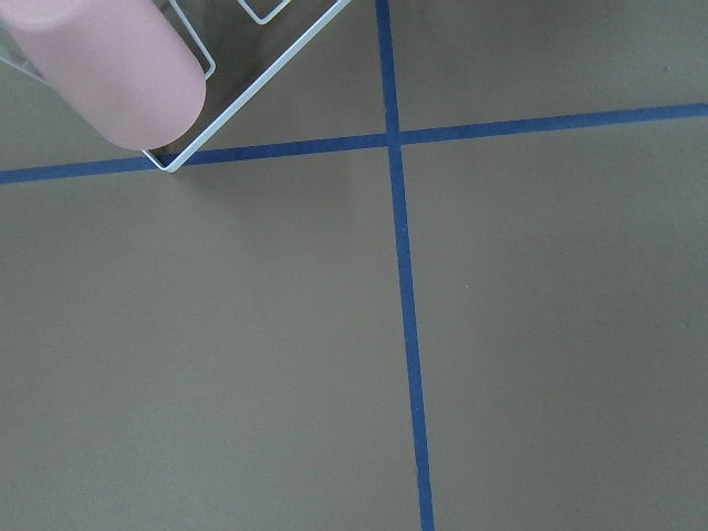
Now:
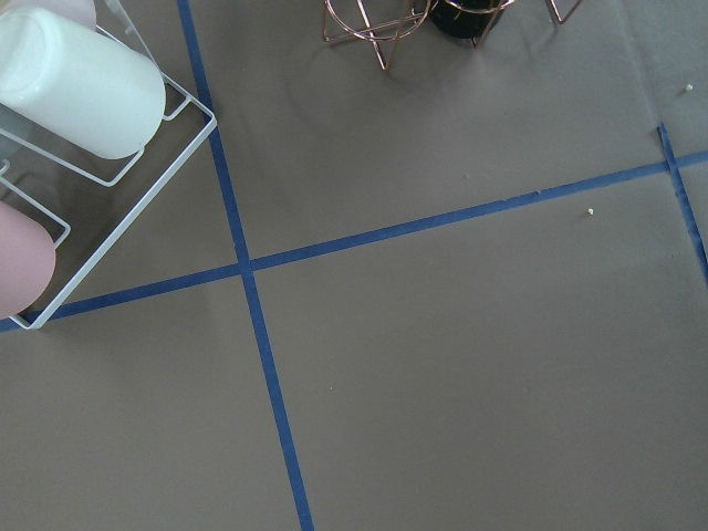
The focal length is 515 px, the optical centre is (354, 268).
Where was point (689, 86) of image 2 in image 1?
out of view
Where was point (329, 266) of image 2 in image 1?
[486, 151]
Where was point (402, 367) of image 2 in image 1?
[548, 277]
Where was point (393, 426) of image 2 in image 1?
[526, 337]
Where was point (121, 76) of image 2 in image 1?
out of view
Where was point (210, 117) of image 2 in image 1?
out of view
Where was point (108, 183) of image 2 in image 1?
[261, 20]
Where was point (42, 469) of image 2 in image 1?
[164, 315]
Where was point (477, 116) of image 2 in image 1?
out of view
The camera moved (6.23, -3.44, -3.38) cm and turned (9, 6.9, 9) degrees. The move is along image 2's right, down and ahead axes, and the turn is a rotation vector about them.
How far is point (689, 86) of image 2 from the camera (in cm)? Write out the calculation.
In image 1: out of view, so can't triangulate
Depth by eye ≈ 48.3 cm
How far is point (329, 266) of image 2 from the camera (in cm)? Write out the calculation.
In image 1: (486, 151)
Lens distortion: small
Without the rotation = (486, 151) rotated by (-9, -6.9, -9) degrees = (407, 222)
Parallax in x = 407 − 329 = 78 px
Pixels from centre = 407 − 354 = 53 px
Depth = (focal length × move right − pixels from centre × move ahead) / parallax = (515 × 6.23 − 53 × (-3.38)) / 78 = (3208.45 − (-179.14)) / 78 = 3387.59 / 78 = 43.4 cm
